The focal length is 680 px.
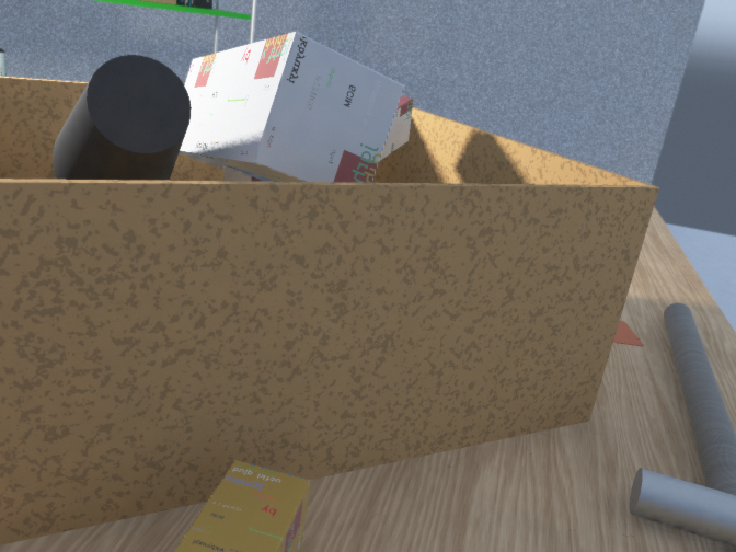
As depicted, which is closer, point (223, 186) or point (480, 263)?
point (223, 186)

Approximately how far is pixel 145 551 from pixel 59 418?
0.247 ft

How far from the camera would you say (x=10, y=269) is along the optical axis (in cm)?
26.1

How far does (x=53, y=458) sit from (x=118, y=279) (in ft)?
0.294

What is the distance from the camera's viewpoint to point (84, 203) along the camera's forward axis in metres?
0.265

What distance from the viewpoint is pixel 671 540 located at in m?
0.377

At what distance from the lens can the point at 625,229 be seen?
0.425m

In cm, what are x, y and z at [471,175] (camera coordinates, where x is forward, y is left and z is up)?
(57.7, -8.8, 8.5)

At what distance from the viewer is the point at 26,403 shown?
11.18 inches

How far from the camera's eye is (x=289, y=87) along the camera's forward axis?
34.1cm

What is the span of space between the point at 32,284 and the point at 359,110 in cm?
18.7

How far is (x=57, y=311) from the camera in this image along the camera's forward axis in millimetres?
276

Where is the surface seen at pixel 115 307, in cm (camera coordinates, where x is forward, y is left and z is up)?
(28.7, 10.8, -1.3)

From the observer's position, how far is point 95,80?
33.0 centimetres

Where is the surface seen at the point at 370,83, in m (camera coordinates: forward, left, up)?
(0.363, -0.001, 0.103)

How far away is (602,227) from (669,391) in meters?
0.204

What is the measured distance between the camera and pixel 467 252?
0.370m

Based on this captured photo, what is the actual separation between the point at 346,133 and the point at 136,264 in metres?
0.137

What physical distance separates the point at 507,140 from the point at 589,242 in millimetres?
151
